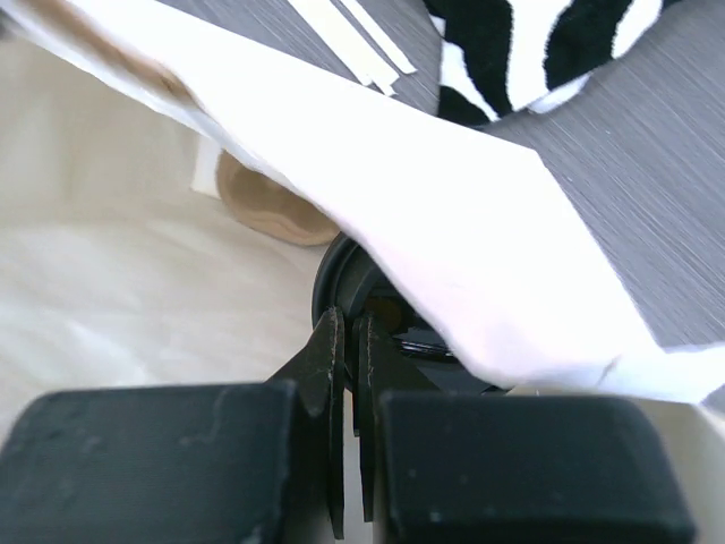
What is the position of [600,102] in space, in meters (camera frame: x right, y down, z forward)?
(0.227, -0.162, 0.422)

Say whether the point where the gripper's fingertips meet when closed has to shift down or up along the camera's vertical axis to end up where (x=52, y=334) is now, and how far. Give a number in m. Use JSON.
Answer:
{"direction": "down", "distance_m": 0.033}

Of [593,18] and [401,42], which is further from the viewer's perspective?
[401,42]

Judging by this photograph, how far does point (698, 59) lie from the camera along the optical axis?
43.7 cm

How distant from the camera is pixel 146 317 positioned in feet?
1.177

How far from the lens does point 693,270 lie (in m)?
0.395

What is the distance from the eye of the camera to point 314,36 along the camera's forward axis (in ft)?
1.368

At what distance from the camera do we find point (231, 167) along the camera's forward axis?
0.373 meters

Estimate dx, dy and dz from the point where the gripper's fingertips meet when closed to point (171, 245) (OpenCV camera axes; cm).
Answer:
(-15.9, -4.0, 22.2)

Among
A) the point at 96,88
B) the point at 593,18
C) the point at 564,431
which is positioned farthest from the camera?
the point at 96,88

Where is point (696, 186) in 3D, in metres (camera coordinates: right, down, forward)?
(0.311, -0.080, 0.411)

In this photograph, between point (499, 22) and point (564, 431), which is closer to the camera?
point (564, 431)

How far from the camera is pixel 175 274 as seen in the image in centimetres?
36.6

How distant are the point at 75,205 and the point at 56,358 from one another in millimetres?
128

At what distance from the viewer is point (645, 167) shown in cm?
41.2

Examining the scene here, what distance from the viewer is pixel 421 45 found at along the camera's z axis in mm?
422

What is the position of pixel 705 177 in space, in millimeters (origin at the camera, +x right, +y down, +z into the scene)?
(321, -89, 413)

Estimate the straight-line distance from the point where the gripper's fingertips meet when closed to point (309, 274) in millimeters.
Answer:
216

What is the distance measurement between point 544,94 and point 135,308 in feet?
1.236

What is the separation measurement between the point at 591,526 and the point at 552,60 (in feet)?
1.289

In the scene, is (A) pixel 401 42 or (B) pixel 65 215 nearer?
(B) pixel 65 215

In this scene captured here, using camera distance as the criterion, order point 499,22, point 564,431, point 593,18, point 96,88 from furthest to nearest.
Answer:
point 96,88 > point 499,22 > point 593,18 > point 564,431

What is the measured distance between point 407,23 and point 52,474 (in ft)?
1.556

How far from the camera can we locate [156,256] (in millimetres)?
369

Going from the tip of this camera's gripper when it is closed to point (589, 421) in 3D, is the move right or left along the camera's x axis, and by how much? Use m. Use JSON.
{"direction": "right", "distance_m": 0.020}

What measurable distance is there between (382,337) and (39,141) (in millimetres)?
412

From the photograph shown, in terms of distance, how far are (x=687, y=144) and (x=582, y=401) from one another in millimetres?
500
